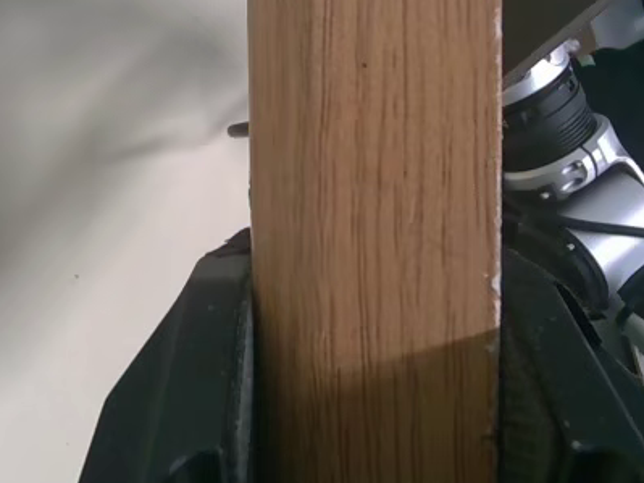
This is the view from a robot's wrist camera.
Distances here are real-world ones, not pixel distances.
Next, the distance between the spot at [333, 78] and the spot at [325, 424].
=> 4.0 cm
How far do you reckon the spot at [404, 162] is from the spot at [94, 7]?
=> 28.1 cm
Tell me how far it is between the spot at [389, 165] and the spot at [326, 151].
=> 0.8 cm
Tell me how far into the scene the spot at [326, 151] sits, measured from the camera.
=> 7.4 cm
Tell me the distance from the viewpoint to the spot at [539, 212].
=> 35.3 cm
